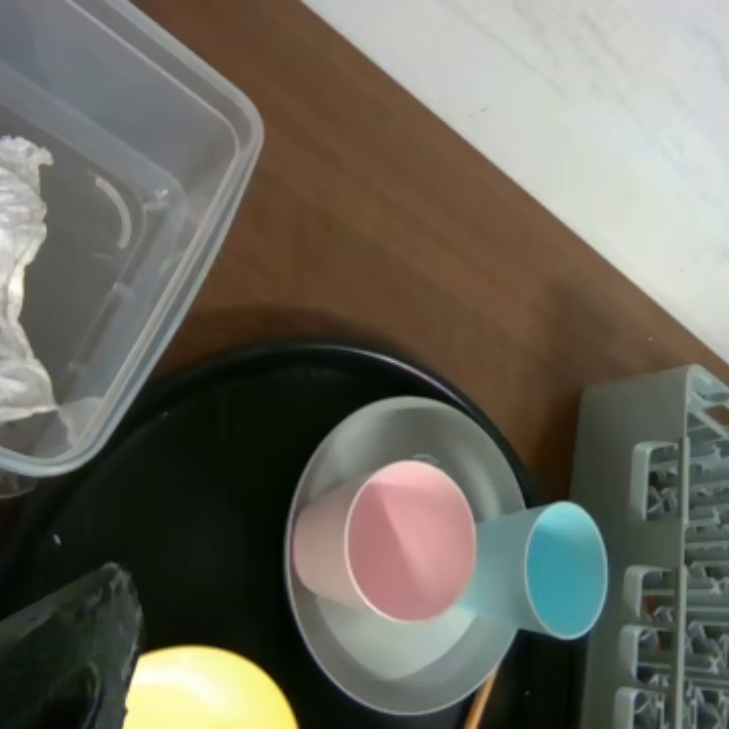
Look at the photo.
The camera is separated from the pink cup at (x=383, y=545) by 33.2 centimetres.
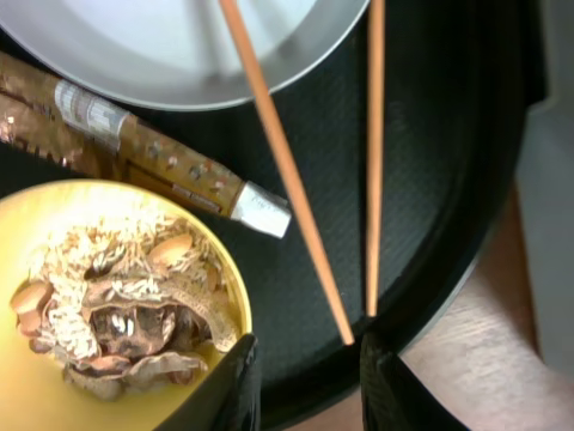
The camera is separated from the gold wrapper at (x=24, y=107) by 17.3 centimetres.
